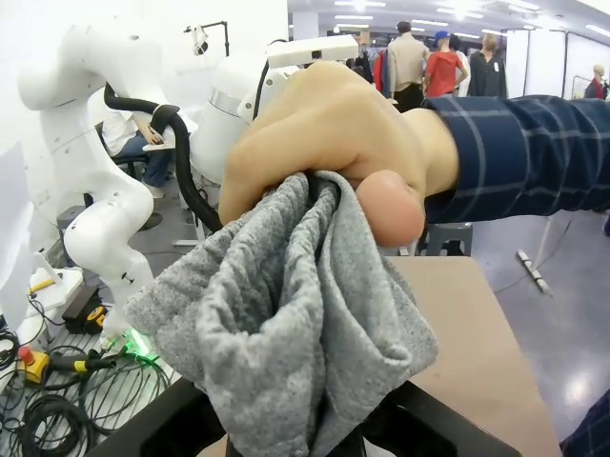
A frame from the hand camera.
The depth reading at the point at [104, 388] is 25.8 inches.
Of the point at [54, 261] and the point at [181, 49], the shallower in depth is the point at [54, 261].
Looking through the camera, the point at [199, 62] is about 128.5 inches away.
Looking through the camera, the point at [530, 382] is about 19.1 inches away.
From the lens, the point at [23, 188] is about 33.3 inches away.
